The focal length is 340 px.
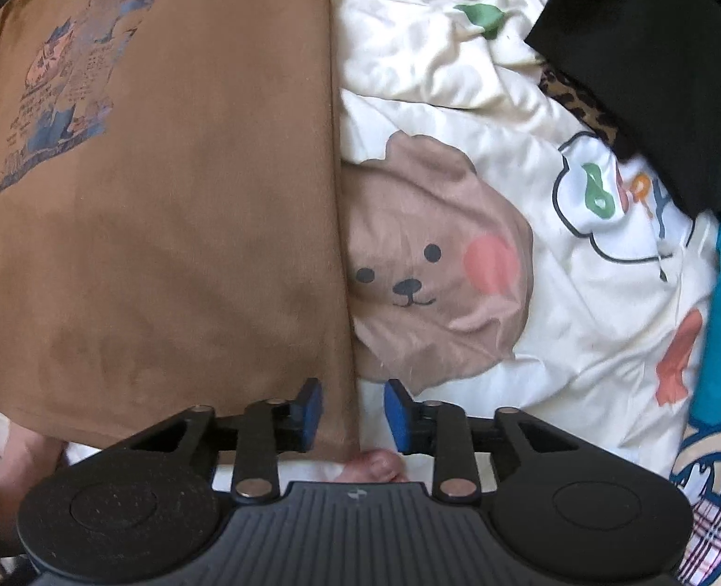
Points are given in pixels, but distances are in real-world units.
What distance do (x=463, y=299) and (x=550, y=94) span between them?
0.148 metres

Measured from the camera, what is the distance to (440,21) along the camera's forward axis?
173 millimetres

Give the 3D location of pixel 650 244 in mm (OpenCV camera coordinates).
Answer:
(183, -33, 161)

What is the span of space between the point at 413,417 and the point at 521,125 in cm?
17.9

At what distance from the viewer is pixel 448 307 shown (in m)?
0.195

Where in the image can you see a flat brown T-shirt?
(176, 246)

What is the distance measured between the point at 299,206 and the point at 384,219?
0.049 metres

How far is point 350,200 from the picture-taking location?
19.8 centimetres

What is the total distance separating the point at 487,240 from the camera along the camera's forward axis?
0.608 feet

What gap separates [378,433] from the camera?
19.9 centimetres

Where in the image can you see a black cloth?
(651, 82)

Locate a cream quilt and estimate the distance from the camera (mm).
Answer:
[455, 105], 181 mm

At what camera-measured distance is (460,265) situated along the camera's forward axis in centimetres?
19.1

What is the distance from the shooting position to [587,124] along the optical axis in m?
0.168

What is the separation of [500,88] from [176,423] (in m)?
0.221

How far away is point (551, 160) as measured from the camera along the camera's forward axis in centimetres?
17.0

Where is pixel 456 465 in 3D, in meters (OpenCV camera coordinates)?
(0.019, 0.034, 0.062)
